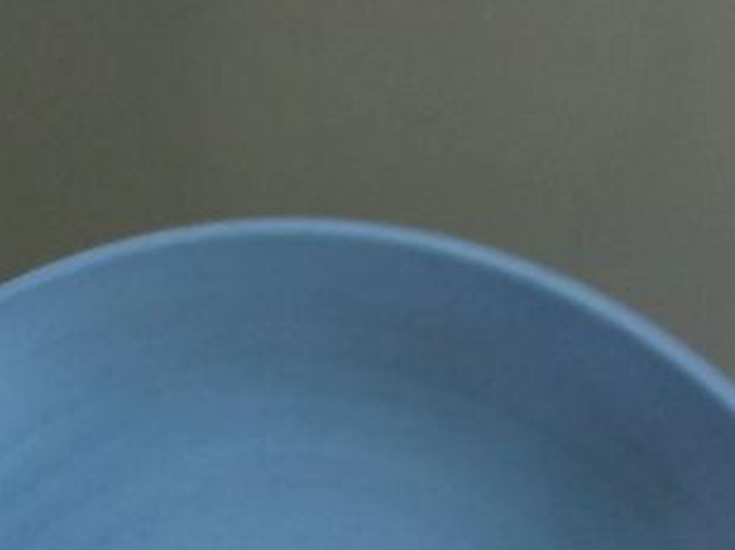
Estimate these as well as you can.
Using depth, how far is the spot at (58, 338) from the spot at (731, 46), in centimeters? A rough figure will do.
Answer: 14
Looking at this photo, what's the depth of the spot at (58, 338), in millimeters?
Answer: 196
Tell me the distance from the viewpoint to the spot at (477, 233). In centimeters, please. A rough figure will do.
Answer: 22
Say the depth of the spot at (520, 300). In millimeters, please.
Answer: 194
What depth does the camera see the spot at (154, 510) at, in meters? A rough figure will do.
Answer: 0.21
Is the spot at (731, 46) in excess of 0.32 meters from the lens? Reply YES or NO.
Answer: NO
